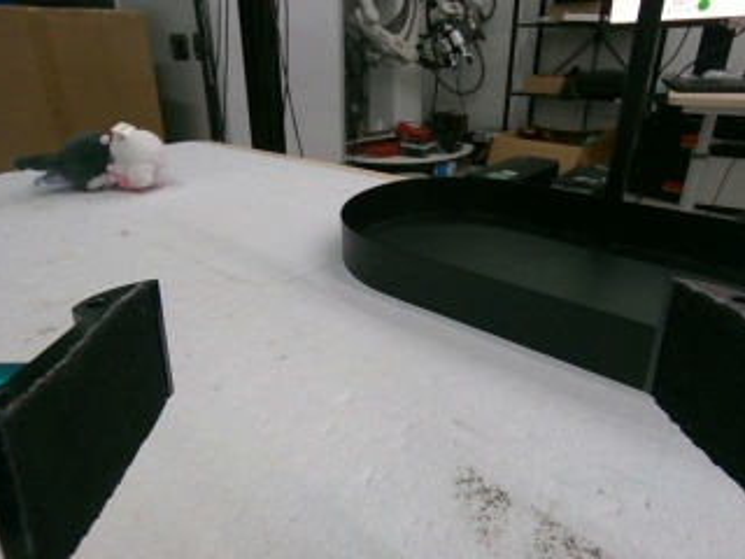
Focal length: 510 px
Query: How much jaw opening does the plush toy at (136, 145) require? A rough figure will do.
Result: ~5cm
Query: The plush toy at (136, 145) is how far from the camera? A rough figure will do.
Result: ~48cm
